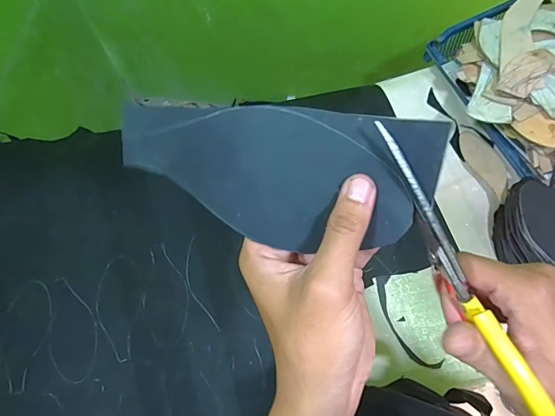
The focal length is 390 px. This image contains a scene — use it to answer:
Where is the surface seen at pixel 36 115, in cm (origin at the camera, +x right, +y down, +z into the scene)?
(-68.8, -26.3, 110.8)

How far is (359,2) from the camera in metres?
1.16

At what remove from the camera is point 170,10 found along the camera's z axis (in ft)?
3.89

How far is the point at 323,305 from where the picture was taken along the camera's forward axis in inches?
7.43

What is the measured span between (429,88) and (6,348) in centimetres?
91.2

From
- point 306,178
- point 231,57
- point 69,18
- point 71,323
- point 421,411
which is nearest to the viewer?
point 306,178

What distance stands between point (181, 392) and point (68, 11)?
1119 mm

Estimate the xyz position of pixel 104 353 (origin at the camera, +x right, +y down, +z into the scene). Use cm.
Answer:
(-28.5, 24.0, 64.0)

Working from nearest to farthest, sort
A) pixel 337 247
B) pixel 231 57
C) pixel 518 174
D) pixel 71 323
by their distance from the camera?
pixel 337 247
pixel 71 323
pixel 518 174
pixel 231 57

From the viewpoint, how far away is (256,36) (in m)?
1.28

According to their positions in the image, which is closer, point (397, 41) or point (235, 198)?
point (235, 198)

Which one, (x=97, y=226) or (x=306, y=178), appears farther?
(x=97, y=226)

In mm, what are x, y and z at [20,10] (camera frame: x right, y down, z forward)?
(-649, -500, 981)

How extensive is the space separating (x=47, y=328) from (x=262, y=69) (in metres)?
1.11

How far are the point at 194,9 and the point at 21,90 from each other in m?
0.54

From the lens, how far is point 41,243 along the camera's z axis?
0.69 m

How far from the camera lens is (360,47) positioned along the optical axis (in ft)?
4.23

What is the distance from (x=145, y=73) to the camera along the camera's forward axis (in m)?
1.48

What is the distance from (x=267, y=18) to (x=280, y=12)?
0.151 ft

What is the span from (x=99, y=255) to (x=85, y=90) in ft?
2.70

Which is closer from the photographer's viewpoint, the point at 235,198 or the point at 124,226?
the point at 235,198

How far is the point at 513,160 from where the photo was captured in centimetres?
71.6

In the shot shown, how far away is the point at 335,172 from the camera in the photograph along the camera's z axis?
8.49 inches
